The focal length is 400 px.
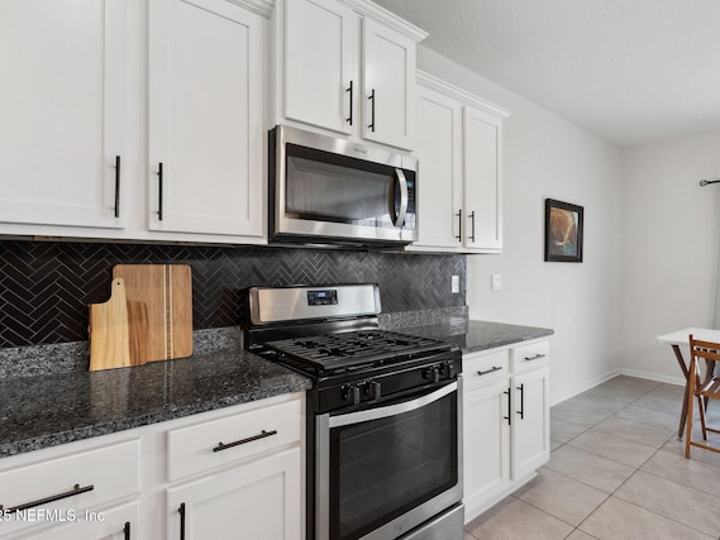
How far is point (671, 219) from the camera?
436 centimetres

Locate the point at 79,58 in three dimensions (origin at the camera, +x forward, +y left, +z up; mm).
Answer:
(1216, 842, 634)

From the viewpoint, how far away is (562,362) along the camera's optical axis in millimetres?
3806

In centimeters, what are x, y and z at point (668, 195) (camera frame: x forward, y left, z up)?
(437, -346, 84)

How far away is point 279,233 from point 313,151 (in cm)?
37

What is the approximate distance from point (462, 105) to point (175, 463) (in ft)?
7.28

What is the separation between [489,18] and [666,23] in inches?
41.7

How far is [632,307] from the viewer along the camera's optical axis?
4.68 meters

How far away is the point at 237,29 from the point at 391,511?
1.92m

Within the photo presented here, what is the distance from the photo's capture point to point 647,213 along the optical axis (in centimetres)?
455

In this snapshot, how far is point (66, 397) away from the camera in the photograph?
1.15m

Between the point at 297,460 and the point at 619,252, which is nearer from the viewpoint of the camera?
the point at 297,460

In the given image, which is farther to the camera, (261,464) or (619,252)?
(619,252)

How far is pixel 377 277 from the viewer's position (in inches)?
91.0

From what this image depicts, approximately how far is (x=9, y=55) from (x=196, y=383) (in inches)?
41.9

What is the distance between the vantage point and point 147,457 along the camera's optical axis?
3.44 feet

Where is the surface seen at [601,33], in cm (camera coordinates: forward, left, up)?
(240, -148, 145)

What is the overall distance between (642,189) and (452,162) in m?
3.63

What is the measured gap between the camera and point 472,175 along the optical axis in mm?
2361

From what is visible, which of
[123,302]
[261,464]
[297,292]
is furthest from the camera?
[297,292]

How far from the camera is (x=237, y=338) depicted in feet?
5.85

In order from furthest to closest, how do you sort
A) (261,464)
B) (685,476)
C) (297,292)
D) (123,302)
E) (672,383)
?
1. (672,383)
2. (685,476)
3. (297,292)
4. (123,302)
5. (261,464)

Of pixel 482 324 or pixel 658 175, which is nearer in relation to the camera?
pixel 482 324
